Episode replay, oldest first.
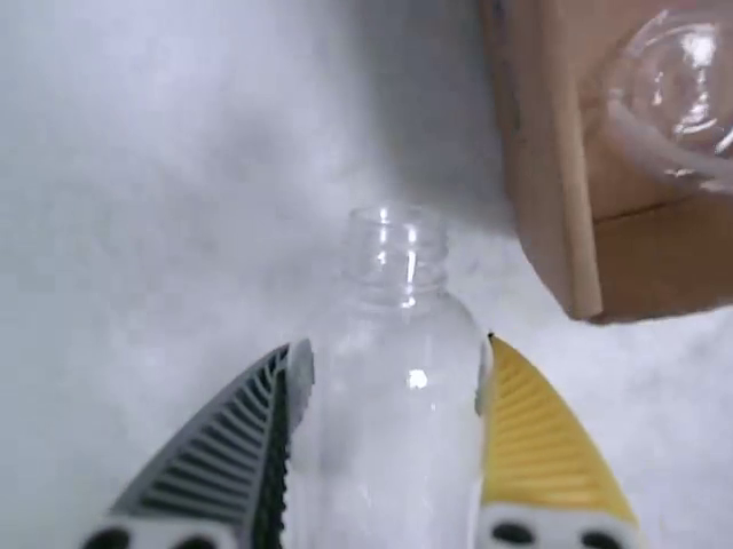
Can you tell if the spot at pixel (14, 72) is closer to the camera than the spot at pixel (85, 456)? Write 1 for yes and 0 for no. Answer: 1
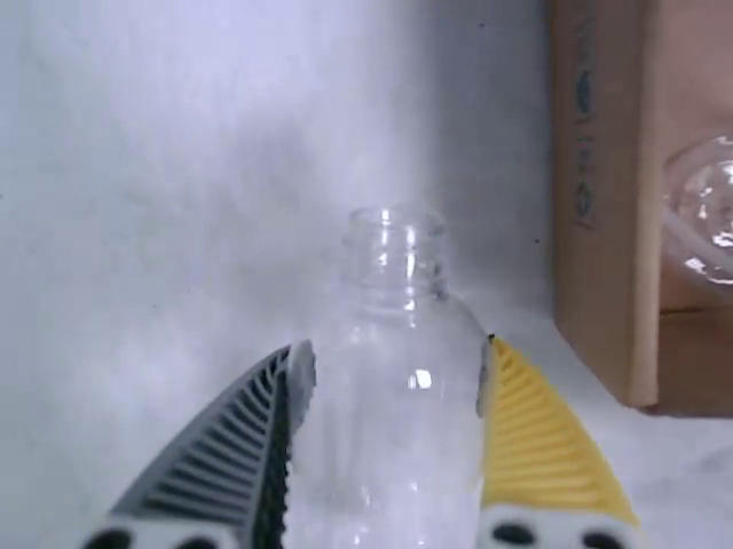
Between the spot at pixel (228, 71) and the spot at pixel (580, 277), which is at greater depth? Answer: The spot at pixel (228, 71)
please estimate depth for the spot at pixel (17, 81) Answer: Around 149 mm
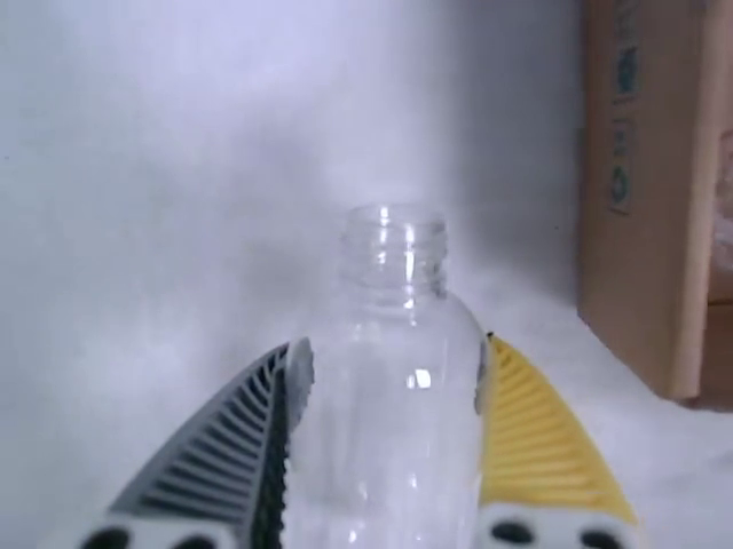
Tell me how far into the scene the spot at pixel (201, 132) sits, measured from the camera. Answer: Around 146 mm
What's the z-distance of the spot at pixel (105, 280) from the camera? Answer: Around 158 mm
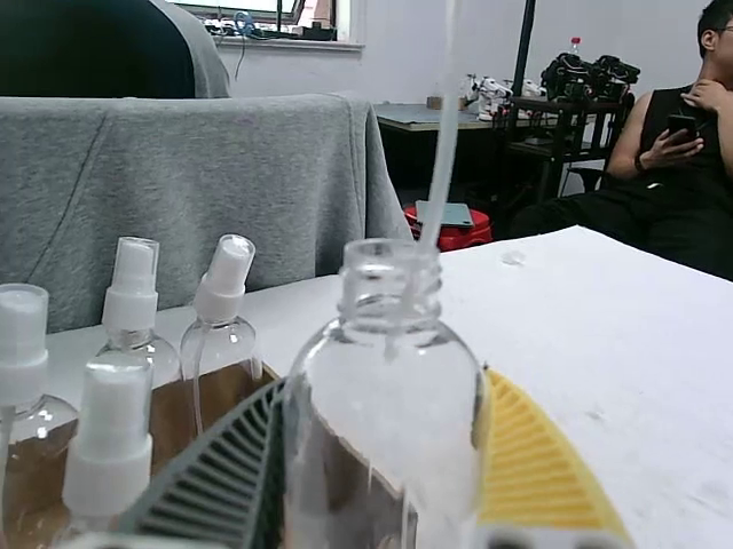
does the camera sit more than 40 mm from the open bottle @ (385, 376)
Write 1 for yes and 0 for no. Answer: 1
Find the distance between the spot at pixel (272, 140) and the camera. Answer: Around 542 mm
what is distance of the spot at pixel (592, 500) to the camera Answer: Around 82 mm
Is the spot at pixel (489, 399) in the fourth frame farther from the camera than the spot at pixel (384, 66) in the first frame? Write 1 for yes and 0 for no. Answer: 0
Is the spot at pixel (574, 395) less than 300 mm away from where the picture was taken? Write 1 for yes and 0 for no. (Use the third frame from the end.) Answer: 1
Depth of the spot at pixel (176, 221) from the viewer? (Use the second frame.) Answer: Around 155 mm
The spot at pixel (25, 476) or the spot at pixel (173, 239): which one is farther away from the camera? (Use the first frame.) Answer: The spot at pixel (25, 476)
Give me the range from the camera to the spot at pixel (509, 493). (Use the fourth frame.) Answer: Around 86 mm
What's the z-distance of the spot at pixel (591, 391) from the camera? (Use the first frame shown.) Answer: Around 160 mm
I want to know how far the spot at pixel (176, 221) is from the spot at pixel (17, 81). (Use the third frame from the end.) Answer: Around 60 mm
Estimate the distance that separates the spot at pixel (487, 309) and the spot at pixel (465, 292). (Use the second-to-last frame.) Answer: Around 8 mm
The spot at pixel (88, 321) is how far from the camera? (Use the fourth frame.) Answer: Around 505 mm
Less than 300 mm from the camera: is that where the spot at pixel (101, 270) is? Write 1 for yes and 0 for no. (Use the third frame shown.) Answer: 1
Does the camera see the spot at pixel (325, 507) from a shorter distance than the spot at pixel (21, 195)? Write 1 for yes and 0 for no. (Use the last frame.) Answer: 1
